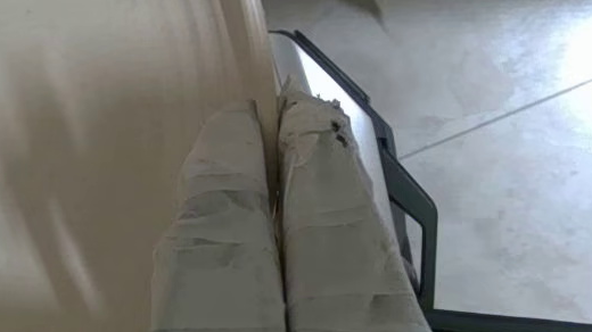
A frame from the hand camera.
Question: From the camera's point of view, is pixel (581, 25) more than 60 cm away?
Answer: yes

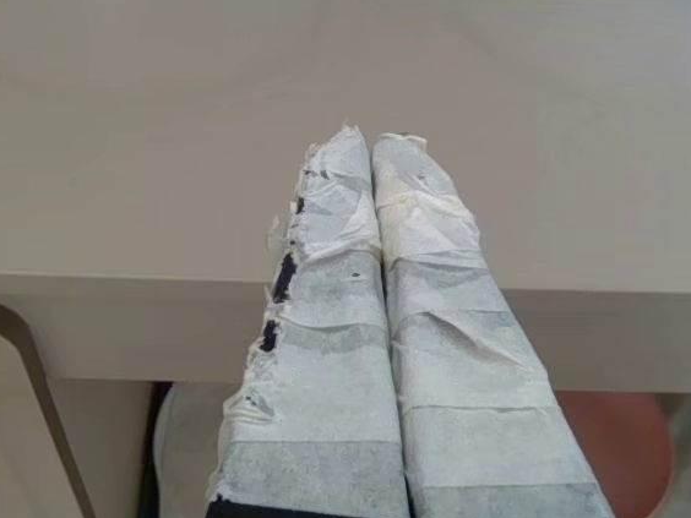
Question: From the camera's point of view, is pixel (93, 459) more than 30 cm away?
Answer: yes

